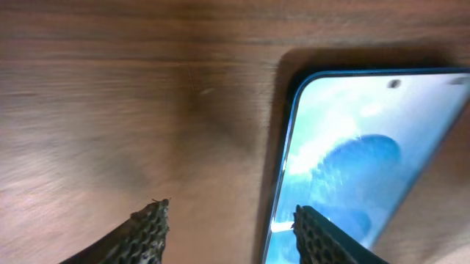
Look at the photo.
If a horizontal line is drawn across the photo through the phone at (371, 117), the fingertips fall below it.
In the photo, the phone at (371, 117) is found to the right of the gripper.
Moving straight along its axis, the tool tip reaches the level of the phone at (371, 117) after 0.6 in.
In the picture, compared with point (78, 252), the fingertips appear higher.
